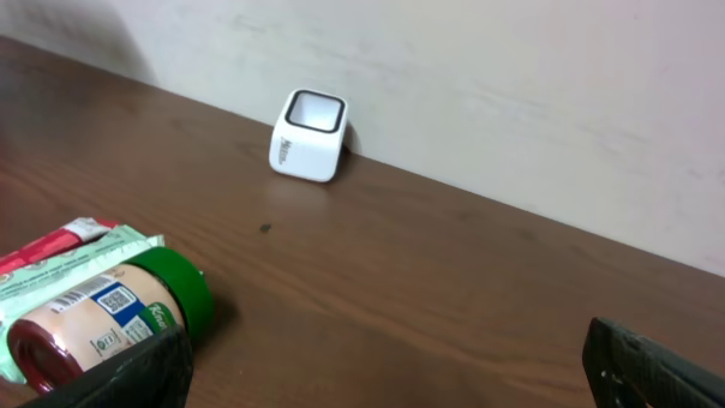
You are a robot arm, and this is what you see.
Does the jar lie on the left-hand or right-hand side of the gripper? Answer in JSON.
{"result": "left"}

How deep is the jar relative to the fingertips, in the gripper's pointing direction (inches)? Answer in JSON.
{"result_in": 4}

